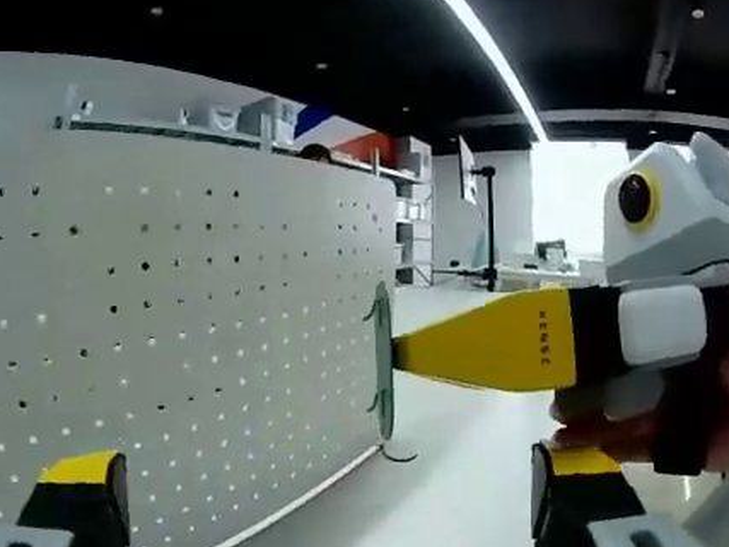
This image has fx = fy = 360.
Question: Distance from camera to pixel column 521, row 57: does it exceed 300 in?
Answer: No

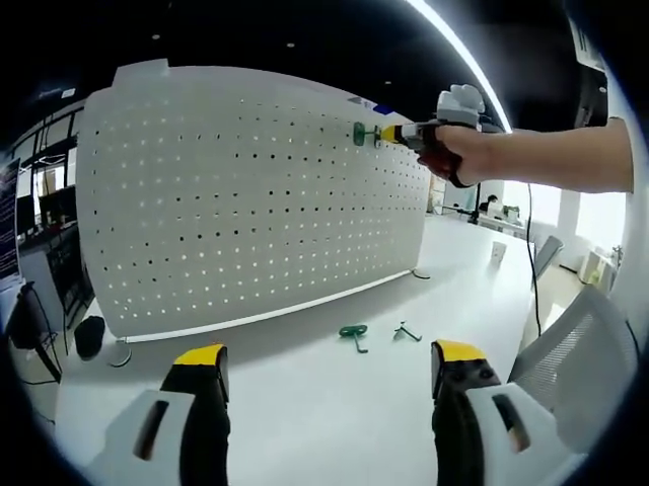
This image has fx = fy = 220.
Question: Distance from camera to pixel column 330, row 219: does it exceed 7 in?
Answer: Yes

